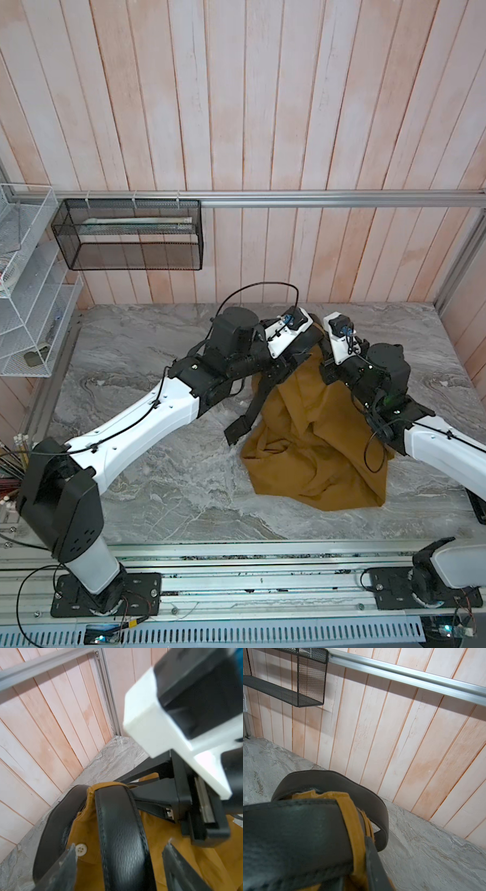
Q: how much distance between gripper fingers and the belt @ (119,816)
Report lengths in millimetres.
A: 21 mm in a straight line.
